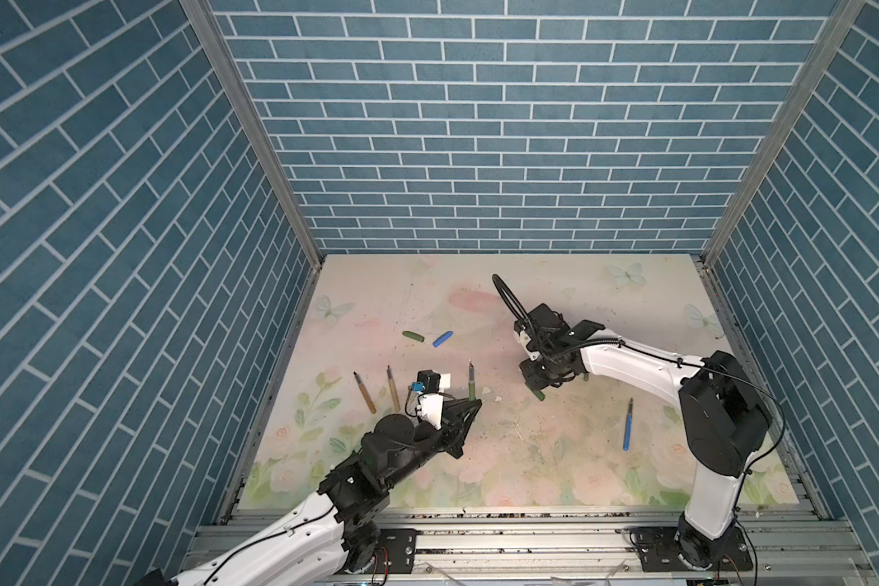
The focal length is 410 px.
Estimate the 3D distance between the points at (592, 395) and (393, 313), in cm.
55.6
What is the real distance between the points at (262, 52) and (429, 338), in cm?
70.9
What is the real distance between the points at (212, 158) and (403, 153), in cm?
39.1
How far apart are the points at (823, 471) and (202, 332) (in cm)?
126.9
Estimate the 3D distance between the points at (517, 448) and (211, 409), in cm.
61.6
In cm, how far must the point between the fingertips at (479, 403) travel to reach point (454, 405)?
5.4
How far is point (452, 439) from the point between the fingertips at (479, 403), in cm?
11.0
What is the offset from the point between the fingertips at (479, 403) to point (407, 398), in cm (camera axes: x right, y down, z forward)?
-10.8, -3.6, -11.0
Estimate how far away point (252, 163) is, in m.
0.96
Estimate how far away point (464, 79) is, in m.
0.87
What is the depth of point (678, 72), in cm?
86.3
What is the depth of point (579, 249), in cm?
125.5
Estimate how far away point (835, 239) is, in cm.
81.3
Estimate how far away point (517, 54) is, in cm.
83.2
